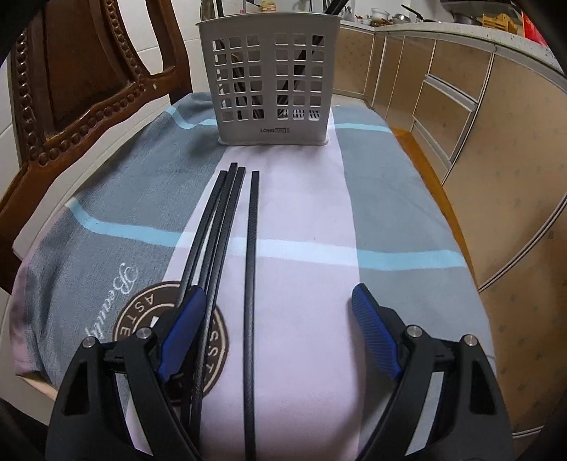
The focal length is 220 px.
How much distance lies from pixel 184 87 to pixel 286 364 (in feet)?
1.311

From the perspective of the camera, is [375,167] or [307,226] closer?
[307,226]

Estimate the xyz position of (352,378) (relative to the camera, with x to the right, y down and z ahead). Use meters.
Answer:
(0.038, 0.078, 0.091)

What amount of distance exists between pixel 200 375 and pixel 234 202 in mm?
133

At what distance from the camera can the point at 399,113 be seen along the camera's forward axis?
0.958 meters

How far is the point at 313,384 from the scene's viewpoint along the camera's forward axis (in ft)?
0.298

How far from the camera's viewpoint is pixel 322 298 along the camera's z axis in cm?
12.4

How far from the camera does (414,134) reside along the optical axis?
2.682ft

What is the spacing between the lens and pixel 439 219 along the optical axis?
159 mm

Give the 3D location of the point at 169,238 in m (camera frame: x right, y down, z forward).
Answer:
(-0.087, 0.007, 0.157)

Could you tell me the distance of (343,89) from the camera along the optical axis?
68.75 inches

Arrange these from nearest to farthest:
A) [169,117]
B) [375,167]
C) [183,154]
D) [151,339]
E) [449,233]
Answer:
[151,339] < [449,233] < [375,167] < [183,154] < [169,117]

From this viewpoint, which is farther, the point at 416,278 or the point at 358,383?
the point at 416,278

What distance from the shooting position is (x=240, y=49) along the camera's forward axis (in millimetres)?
157

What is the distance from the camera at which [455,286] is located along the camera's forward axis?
0.377 feet

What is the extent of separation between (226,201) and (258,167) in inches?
2.20

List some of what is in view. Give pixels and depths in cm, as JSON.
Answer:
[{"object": "striped cloth", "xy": [301, 213], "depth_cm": 17.0}, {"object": "grey slotted utensil caddy", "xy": [271, 82], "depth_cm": 18.8}]

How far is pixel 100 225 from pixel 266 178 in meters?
0.176
